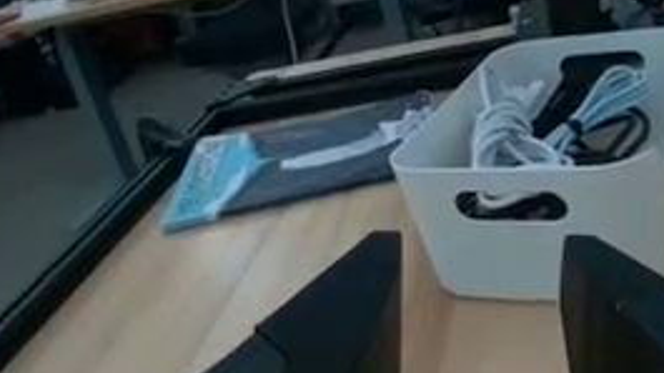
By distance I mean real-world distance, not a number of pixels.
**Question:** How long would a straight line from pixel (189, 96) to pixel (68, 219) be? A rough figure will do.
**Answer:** 38 in.

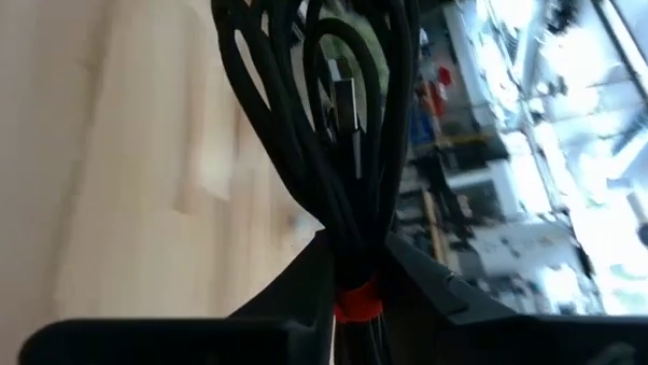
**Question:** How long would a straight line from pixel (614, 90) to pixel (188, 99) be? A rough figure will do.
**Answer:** 170 in.

